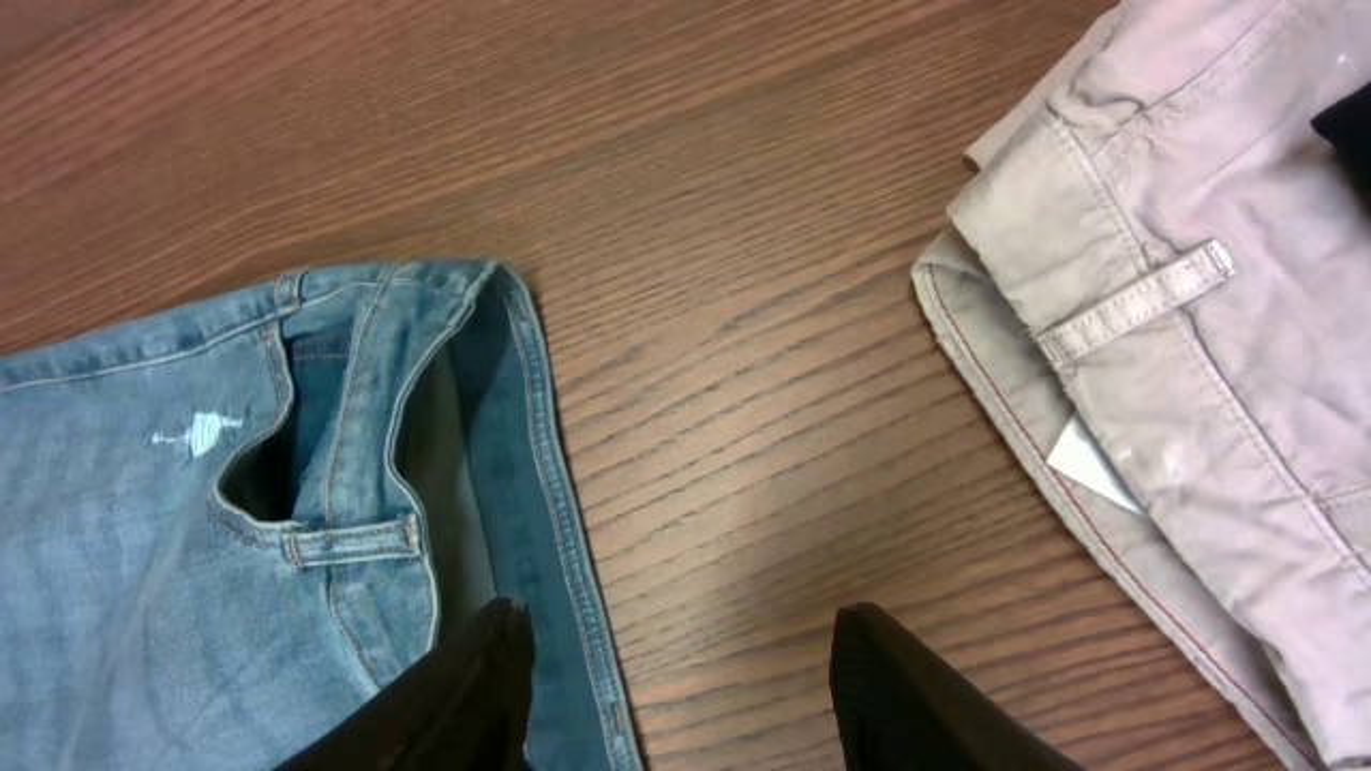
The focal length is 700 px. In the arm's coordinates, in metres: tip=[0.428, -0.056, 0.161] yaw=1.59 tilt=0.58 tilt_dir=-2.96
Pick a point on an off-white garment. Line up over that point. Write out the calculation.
Off-white garment: at (1144, 279)
Going straight down, the gripper lands at: (729, 541)
Error right in the image ≈ 0.124 m
Error up in the image ≈ 0.080 m
Image right, in the arm's axes = (cos(yaw), sin(yaw)) = (cos(1.59), sin(1.59)) = (-0.019, 1.000)
Image up, in the arm's axes = (-sin(yaw), cos(yaw)) = (-1.000, -0.019)
Move = error right × image right + error up × image up = 0.124 × (-0.019, 1.000) + 0.080 × (-1.000, -0.019) = (-0.082, 0.122) m
Goal = tip + move = (0.428, -0.056) + (-0.082, 0.122) = (0.346, 0.066) m
Distance to move = √((-0.082)² + 0.122²) = 0.147 m
Lined up before the move (within 0.02 m)? 0.147 ≥ 0.02, so no
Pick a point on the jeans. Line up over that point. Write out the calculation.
Jeans: at (211, 527)
Going straight down, the gripper lands at: (729, 541)
Error right in the image ≈ -0.202 m
Error up in the image ≈ 0.004 m
Image right, in the arm's axes = (cos(yaw), sin(yaw)) = (cos(1.59), sin(1.59)) = (-0.019, 1.000)
Image up, in the arm's axes = (-sin(yaw), cos(yaw)) = (-1.000, -0.019)
Move = error right × image right + error up × image up = -0.202 × (-0.019, 1.000) + 0.004 × (-1.000, -0.019) = (0.000, -0.202) m
Goal = tip + move = (0.428, -0.056) + (0.000, -0.202) = (0.428, -0.258) m
Distance to move = √(0.000² + (-0.202)²) = 0.202 m
Lined up before the move (within 0.02 m)? 0.202 ≥ 0.02, so no
